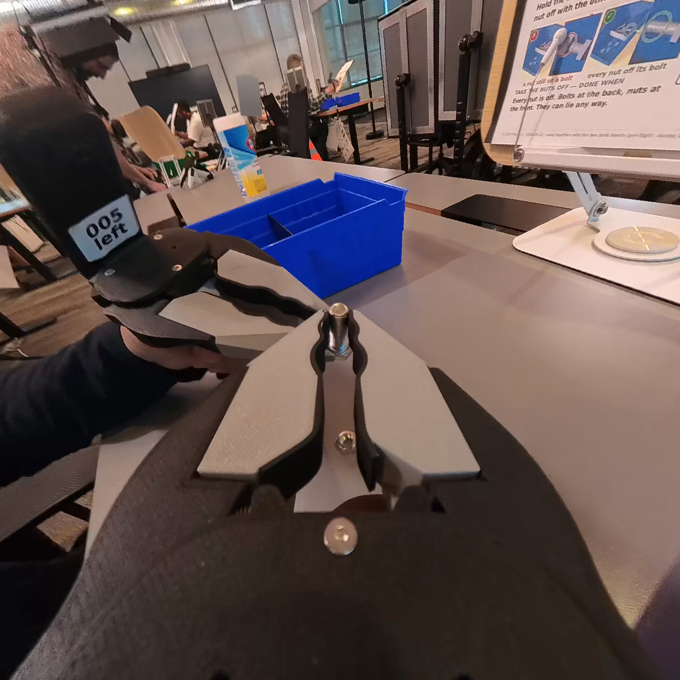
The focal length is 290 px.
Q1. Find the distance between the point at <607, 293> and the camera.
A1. 297 millimeters

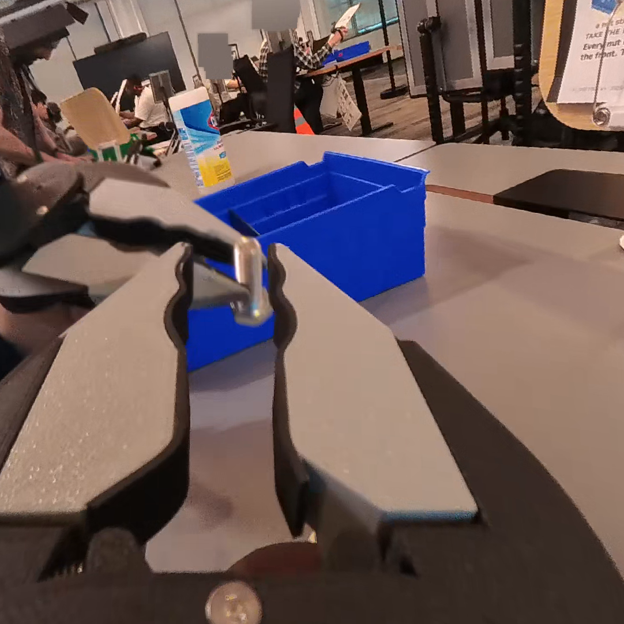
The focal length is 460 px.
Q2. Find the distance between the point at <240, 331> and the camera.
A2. 415 millimeters

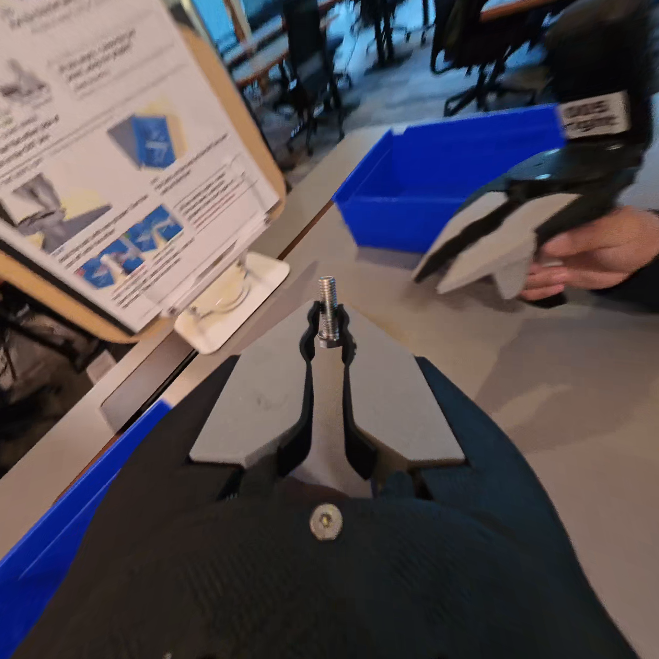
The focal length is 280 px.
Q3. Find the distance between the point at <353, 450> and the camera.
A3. 74 millimeters

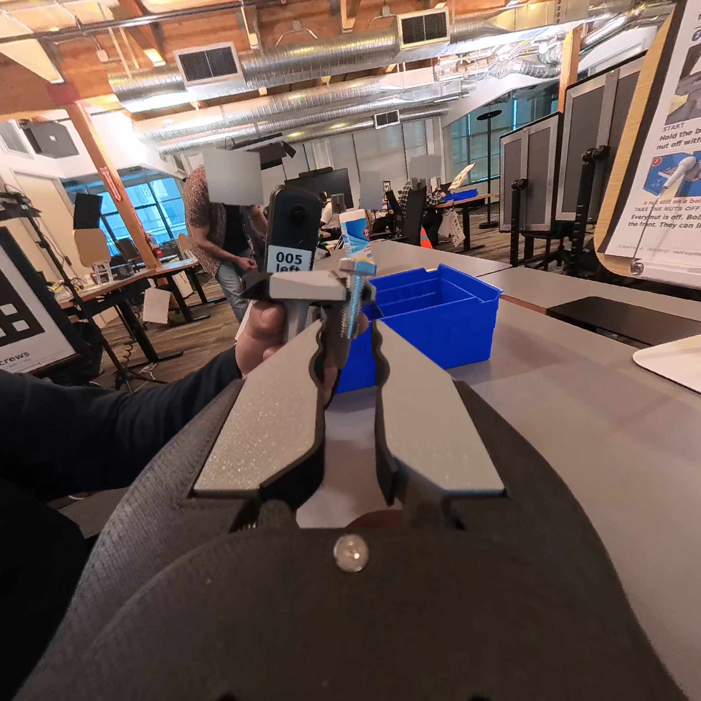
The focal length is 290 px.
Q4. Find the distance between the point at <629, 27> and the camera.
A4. 4313 millimeters

